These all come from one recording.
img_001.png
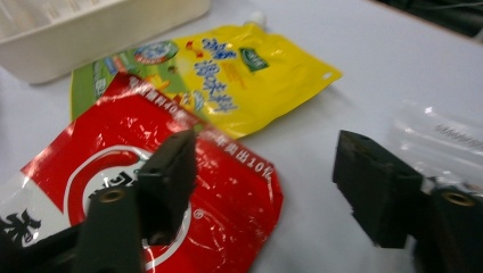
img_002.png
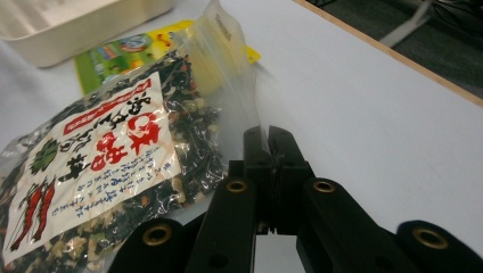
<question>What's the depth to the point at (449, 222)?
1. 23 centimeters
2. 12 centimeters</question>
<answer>1</answer>
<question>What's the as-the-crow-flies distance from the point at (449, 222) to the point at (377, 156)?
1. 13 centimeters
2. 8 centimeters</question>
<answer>2</answer>
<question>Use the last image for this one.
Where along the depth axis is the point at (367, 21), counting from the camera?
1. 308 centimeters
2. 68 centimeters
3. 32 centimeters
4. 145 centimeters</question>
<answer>4</answer>
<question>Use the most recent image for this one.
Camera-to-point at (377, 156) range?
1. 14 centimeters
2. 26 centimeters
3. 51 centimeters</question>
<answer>2</answer>
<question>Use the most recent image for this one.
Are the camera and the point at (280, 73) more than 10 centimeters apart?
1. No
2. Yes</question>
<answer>2</answer>
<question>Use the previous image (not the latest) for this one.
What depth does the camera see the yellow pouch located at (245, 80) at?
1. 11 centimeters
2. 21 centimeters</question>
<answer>2</answer>
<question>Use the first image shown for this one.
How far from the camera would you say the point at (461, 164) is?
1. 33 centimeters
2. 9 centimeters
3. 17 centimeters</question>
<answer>3</answer>
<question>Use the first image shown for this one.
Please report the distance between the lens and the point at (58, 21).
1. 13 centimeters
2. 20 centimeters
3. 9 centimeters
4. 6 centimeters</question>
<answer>2</answer>
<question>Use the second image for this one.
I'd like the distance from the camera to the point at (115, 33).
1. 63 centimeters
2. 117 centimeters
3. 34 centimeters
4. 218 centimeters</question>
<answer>3</answer>
